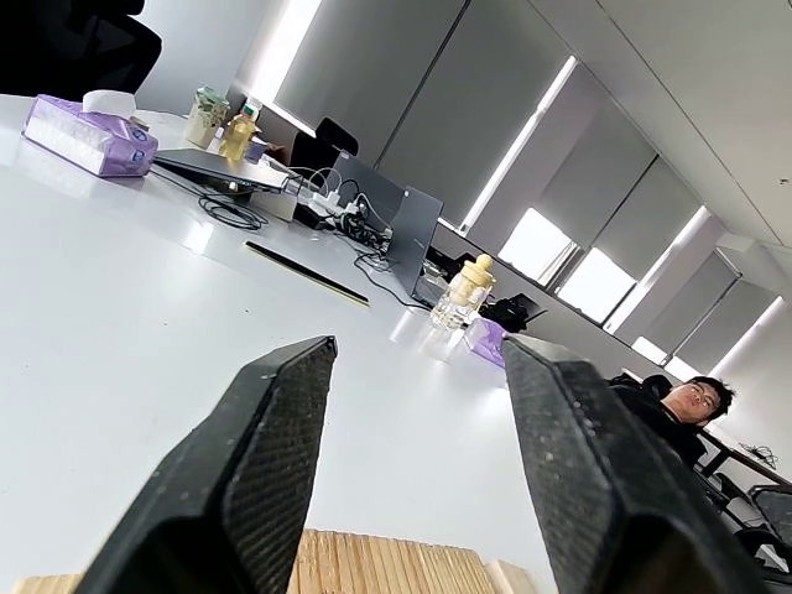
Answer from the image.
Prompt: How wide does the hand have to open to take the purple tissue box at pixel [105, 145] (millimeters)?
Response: 71 mm

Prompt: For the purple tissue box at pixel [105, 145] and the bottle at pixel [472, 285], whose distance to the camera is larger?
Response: The bottle

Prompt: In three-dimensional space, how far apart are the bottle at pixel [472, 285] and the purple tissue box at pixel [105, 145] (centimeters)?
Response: 62.9 cm

